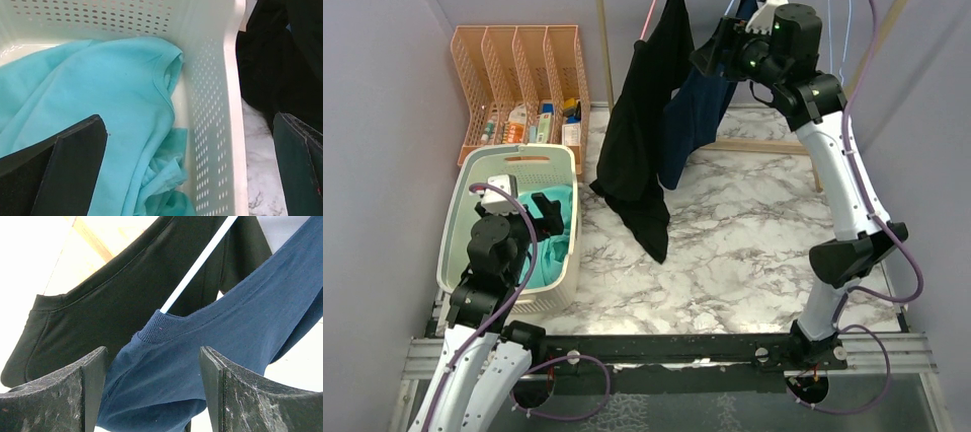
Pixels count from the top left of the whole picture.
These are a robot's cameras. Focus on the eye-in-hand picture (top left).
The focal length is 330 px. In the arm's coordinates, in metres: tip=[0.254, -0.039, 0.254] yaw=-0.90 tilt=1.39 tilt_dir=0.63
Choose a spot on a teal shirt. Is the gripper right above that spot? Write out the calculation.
Teal shirt: at (94, 93)
Spot straight below the gripper: (155, 185)
Gap right in the image ≈ -0.066 m
Gap up in the image ≈ 0.097 m
Image right, in the arm's axes = (cos(yaw), sin(yaw)) = (cos(-0.90), sin(-0.90)) = (0.622, -0.783)
Image up, in the arm's axes = (-sin(yaw), cos(yaw)) = (0.783, 0.622)
Move = gap right × image right + gap up × image up = -0.066 × (0.622, -0.783) + 0.097 × (0.783, 0.622) = (0.035, 0.112) m
Target = tip + move = (0.254, -0.039) + (0.035, 0.112) = (0.289, 0.073) m
Length of the move = √(0.035² + 0.112²) = 0.117 m
Lined up (within 0.02 m)? 0.117 ≥ 0.02, so no
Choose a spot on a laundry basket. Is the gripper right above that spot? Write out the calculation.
Laundry basket: at (219, 42)
Spot straight below the gripper: (155, 185)
Gap right in the image ≈ 0.044 m
Gap up in the image ≈ 0.115 m
Image right, in the arm's axes = (cos(yaw), sin(yaw)) = (cos(-0.90), sin(-0.90)) = (0.622, -0.783)
Image up, in the arm's axes = (-sin(yaw), cos(yaw)) = (0.783, 0.622)
Move = gap right × image right + gap up × image up = 0.044 × (0.622, -0.783) + 0.115 × (0.783, 0.622) = (0.117, 0.037) m
Target = tip + move = (0.254, -0.039) + (0.117, 0.037) = (0.371, -0.002) m
Length of the move = √(0.117² + 0.037²) = 0.123 m
Lined up (within 0.02 m)? 0.123 ≥ 0.02, so no
